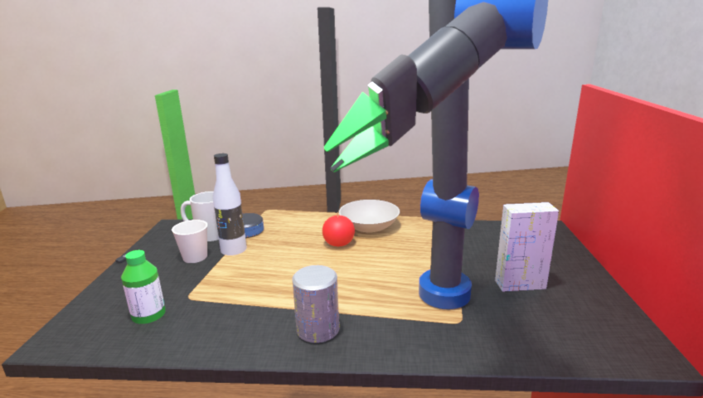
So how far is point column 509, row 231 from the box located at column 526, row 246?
I get 4.8 centimetres.
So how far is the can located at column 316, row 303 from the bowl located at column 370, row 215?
I get 51.5 centimetres.
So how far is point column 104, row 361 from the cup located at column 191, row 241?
I get 31.2 centimetres.
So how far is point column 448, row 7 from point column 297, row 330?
I get 54.9 centimetres.
